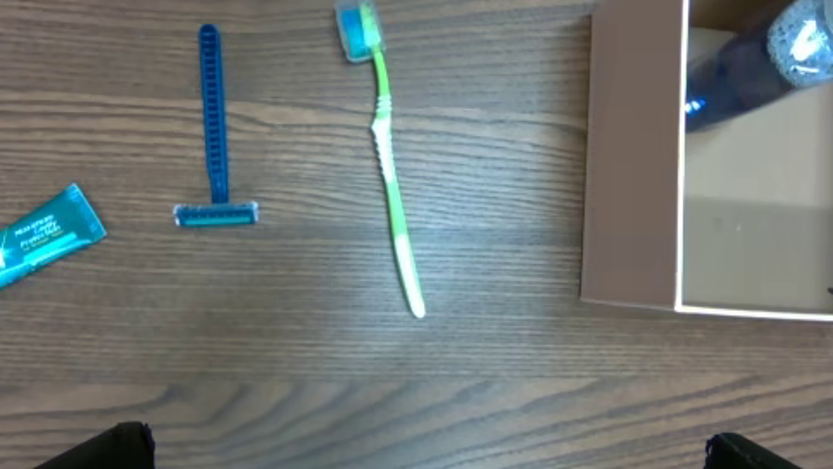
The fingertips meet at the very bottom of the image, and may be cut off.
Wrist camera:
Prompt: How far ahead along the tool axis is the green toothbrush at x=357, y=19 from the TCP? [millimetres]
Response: about 276 mm

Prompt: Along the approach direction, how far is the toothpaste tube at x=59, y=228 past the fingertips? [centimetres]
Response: about 19.8 cm

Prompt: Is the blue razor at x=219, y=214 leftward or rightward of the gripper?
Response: left

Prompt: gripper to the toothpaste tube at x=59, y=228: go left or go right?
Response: left

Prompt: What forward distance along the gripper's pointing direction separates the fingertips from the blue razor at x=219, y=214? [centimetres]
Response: about 21.3 cm

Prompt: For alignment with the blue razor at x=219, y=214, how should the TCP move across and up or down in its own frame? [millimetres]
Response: left: 115 mm; down: 43 mm

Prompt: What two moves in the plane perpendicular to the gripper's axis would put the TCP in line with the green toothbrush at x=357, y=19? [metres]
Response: left: 0.042 m; up: 0.051 m

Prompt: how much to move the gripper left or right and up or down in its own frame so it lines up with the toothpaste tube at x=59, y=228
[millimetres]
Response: left: 196 mm; down: 45 mm

